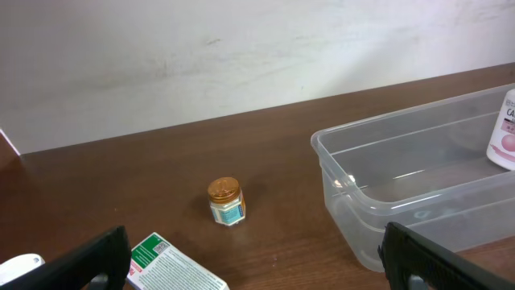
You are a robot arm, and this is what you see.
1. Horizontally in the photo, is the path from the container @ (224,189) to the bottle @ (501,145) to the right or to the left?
Right.
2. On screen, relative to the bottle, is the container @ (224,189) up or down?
Down.
